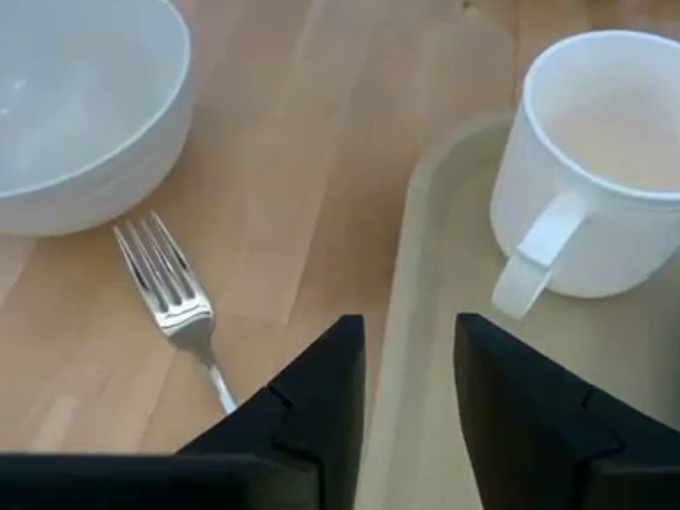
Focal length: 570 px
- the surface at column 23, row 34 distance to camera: 12.0 inches
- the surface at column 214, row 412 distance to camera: 9.8 inches
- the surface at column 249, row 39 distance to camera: 14.9 inches
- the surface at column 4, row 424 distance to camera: 9.8 inches
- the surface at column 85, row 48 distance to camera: 12.4 inches
